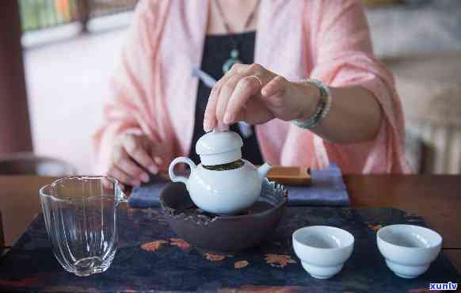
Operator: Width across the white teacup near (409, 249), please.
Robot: 2.4 in
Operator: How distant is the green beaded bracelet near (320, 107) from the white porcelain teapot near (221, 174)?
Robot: 11.0 in
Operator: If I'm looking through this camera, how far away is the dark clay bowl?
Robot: 30.1 in
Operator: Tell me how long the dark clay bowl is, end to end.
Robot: 4.7 in
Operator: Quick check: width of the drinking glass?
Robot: 3.0 in
